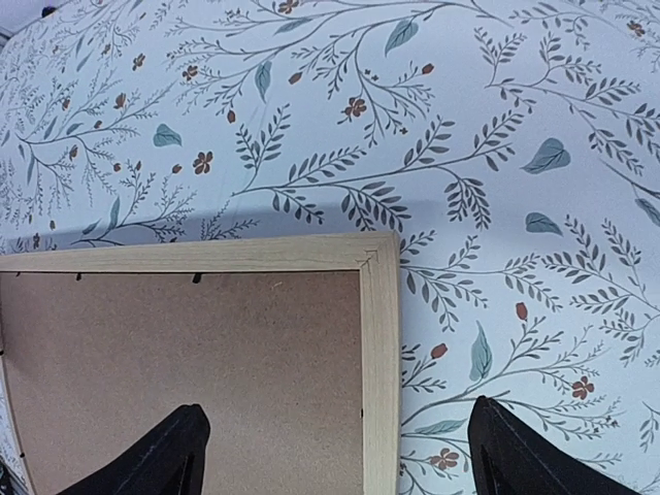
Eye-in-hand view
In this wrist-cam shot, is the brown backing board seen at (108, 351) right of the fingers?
No.
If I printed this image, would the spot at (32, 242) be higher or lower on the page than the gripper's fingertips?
Higher.
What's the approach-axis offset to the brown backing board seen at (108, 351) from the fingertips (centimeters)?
10.1
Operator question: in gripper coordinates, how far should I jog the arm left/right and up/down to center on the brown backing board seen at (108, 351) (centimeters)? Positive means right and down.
-16.5, 7.5
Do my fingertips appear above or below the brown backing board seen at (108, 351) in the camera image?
Below.
